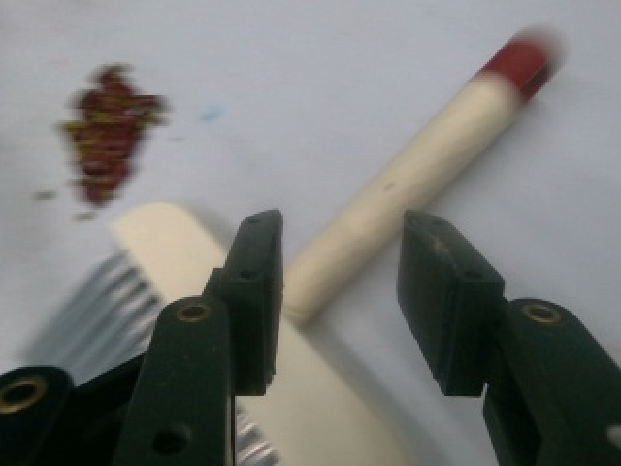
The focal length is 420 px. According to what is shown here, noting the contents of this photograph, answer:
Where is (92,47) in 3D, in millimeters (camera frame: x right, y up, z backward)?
(-146, 124, -280)

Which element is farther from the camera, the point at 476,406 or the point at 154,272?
the point at 154,272

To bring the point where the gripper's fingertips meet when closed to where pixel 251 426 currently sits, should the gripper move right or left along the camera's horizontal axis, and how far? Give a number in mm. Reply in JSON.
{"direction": "left", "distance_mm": 27}

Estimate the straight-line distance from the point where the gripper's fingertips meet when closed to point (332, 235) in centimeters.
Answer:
4.1

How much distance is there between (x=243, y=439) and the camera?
135 millimetres

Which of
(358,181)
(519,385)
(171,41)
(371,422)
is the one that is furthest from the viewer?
(171,41)

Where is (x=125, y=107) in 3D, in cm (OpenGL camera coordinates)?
(-10.7, 7.2, -24.1)

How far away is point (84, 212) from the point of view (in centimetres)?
21.8

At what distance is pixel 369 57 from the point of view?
8.51 inches

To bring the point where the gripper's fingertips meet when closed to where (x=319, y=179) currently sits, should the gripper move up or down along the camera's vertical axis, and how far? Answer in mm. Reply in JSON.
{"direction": "up", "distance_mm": 31}

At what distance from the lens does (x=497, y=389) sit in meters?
0.070

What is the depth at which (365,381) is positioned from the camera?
15.1 cm

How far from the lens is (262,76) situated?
22.8 cm

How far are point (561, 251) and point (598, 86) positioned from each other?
7.9cm

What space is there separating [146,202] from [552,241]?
0.593ft

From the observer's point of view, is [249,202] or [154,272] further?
[249,202]

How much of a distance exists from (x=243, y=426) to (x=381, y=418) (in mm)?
45

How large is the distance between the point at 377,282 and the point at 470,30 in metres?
0.137

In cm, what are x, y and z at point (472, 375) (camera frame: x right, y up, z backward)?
(2.9, -2.6, -7.7)

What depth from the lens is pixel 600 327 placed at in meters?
0.141

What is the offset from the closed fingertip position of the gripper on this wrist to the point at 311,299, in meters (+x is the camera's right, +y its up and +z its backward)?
(-0.008, -0.017, -0.037)

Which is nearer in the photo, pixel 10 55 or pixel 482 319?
pixel 482 319

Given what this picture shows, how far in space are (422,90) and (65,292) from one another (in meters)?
0.195

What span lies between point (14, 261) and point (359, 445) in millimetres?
198

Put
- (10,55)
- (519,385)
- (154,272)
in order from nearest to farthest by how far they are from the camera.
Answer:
(519,385) < (154,272) < (10,55)

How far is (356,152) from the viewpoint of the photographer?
0.193 m

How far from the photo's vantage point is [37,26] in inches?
12.16
